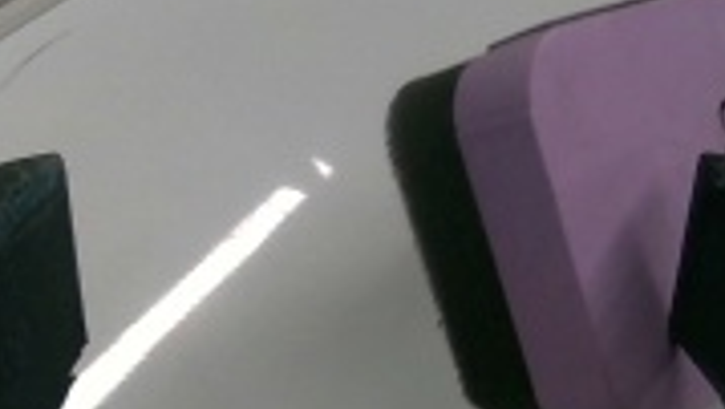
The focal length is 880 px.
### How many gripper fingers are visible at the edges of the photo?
Two

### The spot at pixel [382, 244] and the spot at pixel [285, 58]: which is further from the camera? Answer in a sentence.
I'd go with the spot at pixel [285, 58].

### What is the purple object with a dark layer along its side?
A whiteboard eraser

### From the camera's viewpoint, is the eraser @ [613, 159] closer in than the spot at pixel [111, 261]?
yes

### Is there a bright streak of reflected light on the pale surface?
Yes, there is

